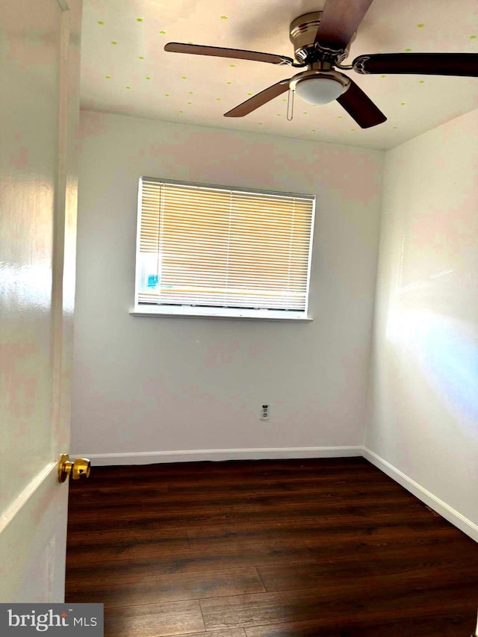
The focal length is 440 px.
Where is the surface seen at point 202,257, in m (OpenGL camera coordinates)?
(-0.28, 0.47, -3.37)

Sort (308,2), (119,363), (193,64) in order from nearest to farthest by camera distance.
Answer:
(308,2), (193,64), (119,363)

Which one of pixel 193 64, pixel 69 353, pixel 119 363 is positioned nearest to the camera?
pixel 69 353

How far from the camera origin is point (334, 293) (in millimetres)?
3617

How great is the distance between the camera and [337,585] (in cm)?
208

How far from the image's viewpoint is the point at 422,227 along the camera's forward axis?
10.2ft

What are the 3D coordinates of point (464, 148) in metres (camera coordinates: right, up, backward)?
(1.41, 1.06, -2.74)

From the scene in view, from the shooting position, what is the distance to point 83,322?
3.21 meters

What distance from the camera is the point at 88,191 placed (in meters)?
3.14

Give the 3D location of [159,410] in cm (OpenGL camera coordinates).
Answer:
(-61, -70, -337)

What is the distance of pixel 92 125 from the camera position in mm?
3107

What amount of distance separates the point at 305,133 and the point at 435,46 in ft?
4.25

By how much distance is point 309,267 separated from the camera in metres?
3.56

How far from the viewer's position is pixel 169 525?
2.53 metres

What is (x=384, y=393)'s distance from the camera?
3.51 meters

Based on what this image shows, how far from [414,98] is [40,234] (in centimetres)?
249

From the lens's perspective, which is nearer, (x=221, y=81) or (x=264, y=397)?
(x=221, y=81)

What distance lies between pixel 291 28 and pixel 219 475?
9.11 feet

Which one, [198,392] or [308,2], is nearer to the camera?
[308,2]

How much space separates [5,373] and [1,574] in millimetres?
344

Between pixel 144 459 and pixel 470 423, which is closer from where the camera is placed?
pixel 470 423

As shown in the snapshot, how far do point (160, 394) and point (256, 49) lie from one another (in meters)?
2.35

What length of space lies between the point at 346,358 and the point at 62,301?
2996mm
